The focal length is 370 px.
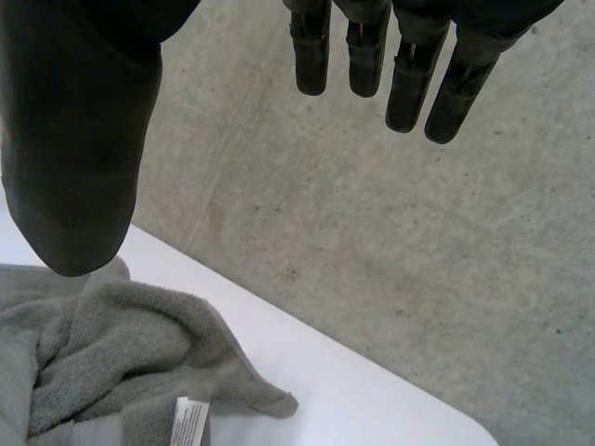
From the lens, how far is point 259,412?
1.443ft

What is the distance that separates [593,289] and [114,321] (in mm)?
677

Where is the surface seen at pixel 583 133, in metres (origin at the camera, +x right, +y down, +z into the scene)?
(0.430, -0.129, 0.539)

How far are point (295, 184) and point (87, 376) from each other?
435 mm

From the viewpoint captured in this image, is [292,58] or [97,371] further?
[292,58]

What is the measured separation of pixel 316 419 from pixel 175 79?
0.611 metres

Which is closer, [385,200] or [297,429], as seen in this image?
[297,429]

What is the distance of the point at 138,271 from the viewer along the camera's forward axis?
61.0cm

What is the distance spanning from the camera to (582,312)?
576mm

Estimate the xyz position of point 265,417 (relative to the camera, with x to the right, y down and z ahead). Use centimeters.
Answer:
(-3.5, 23.8, 43.7)

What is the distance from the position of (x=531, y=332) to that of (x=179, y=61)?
0.769 m

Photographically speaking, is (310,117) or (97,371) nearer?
(97,371)

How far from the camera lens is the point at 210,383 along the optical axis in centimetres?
39.8

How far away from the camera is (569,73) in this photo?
0.532 meters

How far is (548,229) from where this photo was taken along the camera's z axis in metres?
0.570

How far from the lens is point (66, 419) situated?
11.31 inches

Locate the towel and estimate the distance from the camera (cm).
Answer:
[102, 361], 32.1 cm

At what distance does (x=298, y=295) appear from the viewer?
2.242 ft
